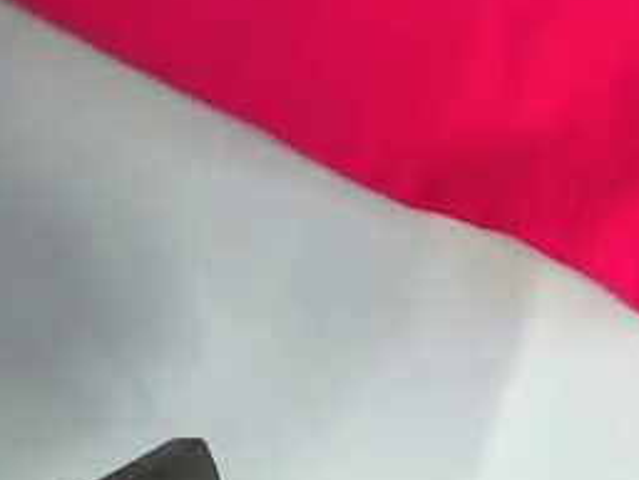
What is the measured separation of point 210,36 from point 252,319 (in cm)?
4.7

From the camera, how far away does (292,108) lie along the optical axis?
17.0 cm

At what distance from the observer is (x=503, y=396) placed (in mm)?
198

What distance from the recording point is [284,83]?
0.169 meters

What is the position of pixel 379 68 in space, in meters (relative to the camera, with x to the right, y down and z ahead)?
(0.011, -0.030, 0.176)

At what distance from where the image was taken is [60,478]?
0.529ft

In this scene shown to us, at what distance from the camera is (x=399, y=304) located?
7.28 inches

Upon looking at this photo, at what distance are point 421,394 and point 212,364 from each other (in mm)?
43

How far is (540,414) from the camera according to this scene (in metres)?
0.203

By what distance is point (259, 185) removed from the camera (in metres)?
0.171

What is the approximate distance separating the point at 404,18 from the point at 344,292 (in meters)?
0.050

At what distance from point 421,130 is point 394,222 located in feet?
0.058

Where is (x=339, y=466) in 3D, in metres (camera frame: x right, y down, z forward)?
(0.004, 0.043, 0.183)

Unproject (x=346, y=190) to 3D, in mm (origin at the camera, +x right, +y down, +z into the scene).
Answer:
(5, -9, 178)

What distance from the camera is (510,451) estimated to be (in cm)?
20.1

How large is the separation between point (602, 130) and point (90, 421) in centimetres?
11.4

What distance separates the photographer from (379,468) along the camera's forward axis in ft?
0.612

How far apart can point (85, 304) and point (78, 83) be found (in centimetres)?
3.4
